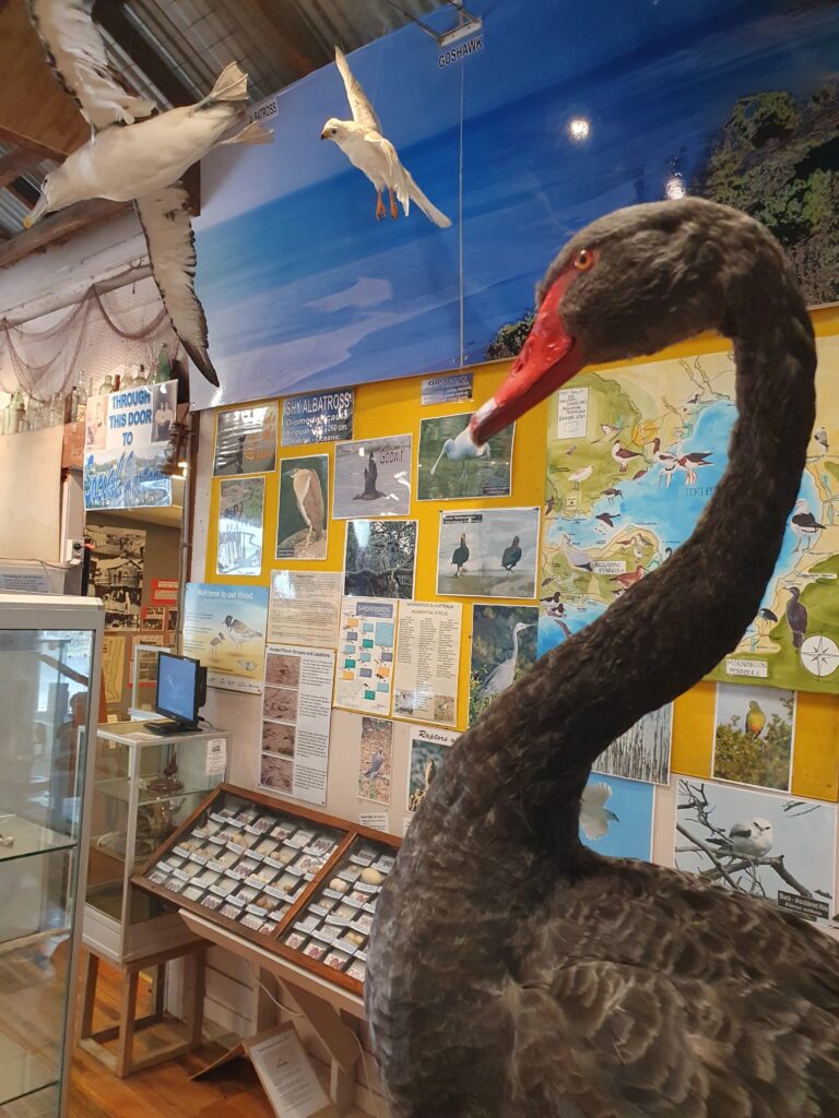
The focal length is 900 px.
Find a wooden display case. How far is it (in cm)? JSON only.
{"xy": [278, 878], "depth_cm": 356.7}
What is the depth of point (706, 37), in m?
2.815
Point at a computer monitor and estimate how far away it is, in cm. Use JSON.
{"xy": [179, 693], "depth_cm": 430.2}
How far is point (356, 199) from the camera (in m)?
3.736
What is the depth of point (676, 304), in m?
1.563
